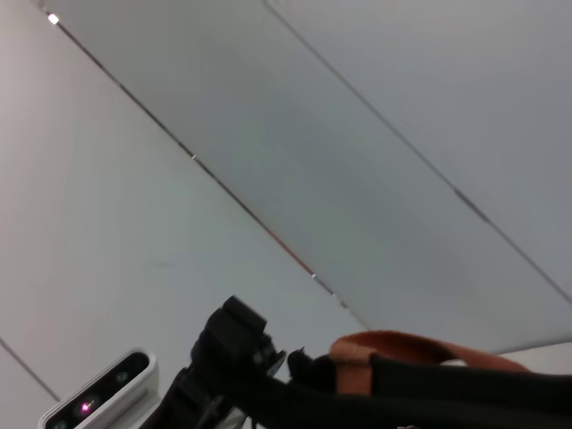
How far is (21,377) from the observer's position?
0.777 m

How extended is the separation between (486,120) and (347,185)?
23.7cm

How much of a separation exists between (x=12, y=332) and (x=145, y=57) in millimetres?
457

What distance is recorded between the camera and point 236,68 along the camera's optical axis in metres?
0.755

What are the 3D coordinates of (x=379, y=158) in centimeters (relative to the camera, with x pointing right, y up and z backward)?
(11.5, 7.6, -71.4)

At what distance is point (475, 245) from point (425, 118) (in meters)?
0.198

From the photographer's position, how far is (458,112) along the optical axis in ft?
1.986

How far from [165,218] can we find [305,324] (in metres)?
0.297

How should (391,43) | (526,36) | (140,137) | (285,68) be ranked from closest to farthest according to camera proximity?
(526,36) → (391,43) → (285,68) → (140,137)

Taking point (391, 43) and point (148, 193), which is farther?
point (148, 193)

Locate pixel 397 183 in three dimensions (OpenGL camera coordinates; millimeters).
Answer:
(141, 43, -724)

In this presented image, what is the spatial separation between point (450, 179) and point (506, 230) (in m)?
0.093

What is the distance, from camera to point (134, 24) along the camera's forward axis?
82.2 cm

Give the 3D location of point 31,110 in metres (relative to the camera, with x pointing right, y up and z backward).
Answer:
(-0.424, 0.172, -0.890)

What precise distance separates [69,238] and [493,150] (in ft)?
2.070

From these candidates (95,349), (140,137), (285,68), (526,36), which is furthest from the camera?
(140,137)

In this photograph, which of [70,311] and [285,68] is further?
[70,311]

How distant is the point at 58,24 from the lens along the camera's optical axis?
3.074ft

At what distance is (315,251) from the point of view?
91.9 cm

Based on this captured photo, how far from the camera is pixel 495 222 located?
0.677 m

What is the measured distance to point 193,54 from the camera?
788 mm

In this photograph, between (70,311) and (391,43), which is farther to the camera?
(70,311)

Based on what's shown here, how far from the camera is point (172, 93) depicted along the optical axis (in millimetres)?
875
